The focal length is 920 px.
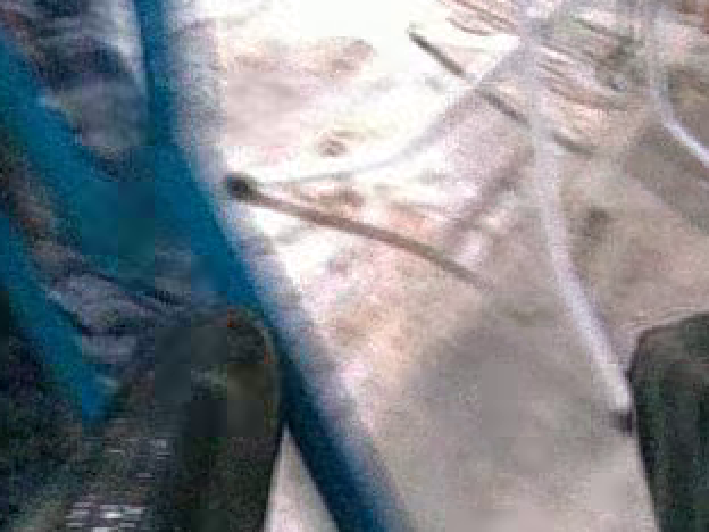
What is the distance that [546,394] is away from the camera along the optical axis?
1065 millimetres

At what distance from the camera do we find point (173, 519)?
6.4cm

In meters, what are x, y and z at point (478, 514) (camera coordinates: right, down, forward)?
(0.130, 0.263, 0.952)

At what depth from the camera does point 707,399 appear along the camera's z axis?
0.076 metres

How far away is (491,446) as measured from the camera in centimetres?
100.9

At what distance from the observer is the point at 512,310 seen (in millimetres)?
1149

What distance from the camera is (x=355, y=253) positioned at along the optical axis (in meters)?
1.175

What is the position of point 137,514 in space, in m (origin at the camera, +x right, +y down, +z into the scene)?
(-0.015, 0.017, 0.064)

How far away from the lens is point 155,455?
0.069 meters

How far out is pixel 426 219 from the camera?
1.233 m

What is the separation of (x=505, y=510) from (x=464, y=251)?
14.65 inches

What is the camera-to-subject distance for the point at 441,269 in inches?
46.41

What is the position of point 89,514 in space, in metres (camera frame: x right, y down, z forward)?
(-0.018, 0.017, 0.064)
